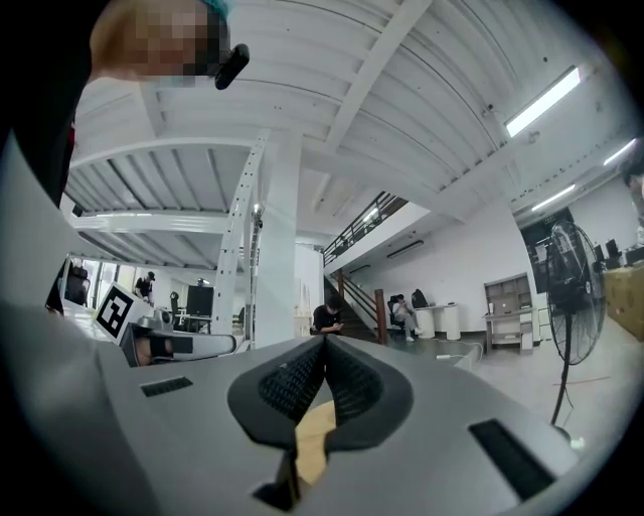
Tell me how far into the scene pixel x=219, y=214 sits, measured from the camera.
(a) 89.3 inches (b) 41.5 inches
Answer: (b)
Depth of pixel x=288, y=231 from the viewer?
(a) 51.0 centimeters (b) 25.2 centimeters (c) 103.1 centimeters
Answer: (c)
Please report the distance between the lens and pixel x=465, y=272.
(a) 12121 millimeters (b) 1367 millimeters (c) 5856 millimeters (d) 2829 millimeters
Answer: (d)
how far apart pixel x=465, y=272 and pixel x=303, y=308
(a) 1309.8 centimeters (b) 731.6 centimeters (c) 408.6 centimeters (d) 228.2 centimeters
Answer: (c)
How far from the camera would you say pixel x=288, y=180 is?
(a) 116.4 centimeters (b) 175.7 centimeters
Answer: (a)
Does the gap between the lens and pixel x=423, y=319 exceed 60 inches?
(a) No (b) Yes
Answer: (b)
